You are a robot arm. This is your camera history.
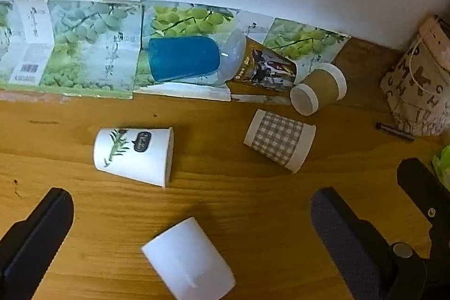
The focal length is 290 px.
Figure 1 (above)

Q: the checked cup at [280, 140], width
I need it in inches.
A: 2.3
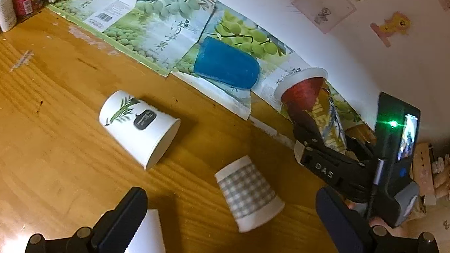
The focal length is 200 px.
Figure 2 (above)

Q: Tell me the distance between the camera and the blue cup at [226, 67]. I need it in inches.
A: 12.2
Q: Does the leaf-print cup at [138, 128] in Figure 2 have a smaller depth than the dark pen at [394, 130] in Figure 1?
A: Yes
